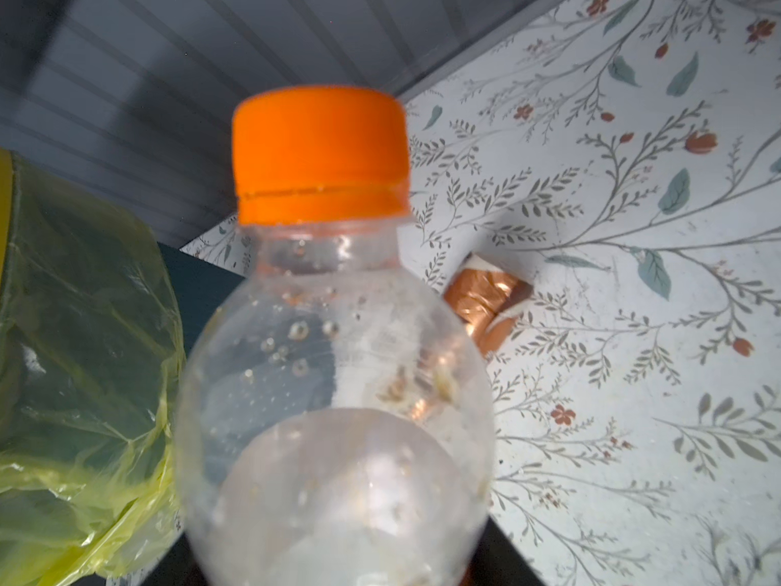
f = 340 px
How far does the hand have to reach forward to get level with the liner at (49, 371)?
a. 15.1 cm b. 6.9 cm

b

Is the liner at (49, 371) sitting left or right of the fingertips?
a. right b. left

b

